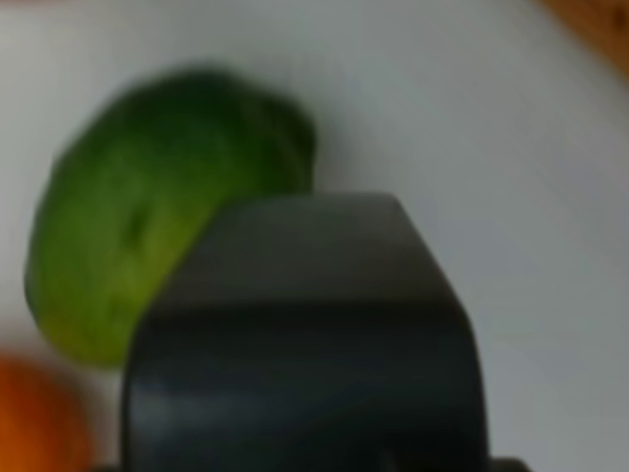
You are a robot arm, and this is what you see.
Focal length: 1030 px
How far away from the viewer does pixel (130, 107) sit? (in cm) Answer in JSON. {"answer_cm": 25.2}
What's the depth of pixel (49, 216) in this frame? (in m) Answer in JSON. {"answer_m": 0.250}
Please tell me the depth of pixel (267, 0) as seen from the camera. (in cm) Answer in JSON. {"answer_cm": 29.3}
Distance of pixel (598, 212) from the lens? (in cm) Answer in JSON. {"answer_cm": 30.3}
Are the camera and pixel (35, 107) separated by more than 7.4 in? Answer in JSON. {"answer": true}
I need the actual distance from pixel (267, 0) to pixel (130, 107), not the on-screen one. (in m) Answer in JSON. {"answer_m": 0.062}
